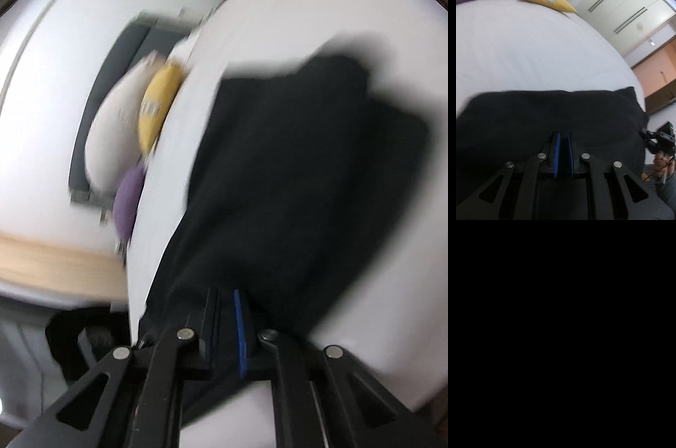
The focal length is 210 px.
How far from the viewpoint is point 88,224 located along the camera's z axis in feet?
7.738

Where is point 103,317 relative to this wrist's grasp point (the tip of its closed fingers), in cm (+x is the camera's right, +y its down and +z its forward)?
(-88.1, 61.0, 113.6)

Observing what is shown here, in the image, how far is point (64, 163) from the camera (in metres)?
1.905

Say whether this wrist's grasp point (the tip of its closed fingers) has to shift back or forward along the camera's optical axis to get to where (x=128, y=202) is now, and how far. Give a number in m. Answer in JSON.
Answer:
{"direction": "forward", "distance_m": 0.998}

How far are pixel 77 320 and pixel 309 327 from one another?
1654mm

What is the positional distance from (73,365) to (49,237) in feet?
6.321

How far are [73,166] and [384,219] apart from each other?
8.664 feet

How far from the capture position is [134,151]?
53.53 inches

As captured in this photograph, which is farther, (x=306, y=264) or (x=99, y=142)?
(x=99, y=142)

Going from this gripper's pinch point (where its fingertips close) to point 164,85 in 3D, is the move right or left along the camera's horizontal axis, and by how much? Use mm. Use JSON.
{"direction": "left", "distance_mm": 279}

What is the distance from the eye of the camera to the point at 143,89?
107.4 centimetres

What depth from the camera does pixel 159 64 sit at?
99.7cm

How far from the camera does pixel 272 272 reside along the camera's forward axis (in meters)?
0.121

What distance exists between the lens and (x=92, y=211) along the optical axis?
2.300m

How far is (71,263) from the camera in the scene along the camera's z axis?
210.0 centimetres

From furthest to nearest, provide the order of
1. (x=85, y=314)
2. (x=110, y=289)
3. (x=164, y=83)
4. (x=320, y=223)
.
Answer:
(x=110, y=289)
(x=85, y=314)
(x=164, y=83)
(x=320, y=223)

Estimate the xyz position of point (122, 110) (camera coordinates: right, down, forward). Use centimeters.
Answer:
(-66.1, -75.1, 115.1)

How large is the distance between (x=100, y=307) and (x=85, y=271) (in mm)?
1006

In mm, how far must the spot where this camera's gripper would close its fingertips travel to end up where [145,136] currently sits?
1018

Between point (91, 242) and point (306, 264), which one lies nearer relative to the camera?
point (306, 264)

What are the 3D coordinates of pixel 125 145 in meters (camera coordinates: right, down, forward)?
(-0.677, -0.549, 1.306)

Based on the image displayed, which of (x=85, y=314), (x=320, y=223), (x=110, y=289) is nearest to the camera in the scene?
(x=320, y=223)

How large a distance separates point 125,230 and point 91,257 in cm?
168.8

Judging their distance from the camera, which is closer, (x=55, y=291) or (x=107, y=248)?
(x=55, y=291)

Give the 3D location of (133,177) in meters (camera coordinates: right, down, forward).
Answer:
(-0.516, -0.269, 1.131)

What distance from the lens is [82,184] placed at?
2069mm

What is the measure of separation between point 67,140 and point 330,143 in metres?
2.638
